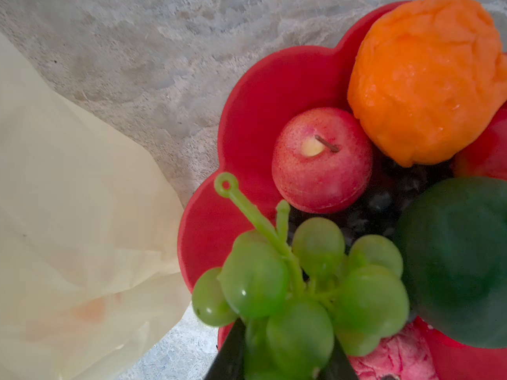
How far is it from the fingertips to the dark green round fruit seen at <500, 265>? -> I estimate 86 mm.
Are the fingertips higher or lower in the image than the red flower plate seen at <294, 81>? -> In the image, the fingertips appear lower than the red flower plate seen at <294, 81>.
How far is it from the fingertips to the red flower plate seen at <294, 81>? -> I estimate 118 mm.
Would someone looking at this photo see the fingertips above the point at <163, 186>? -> No.
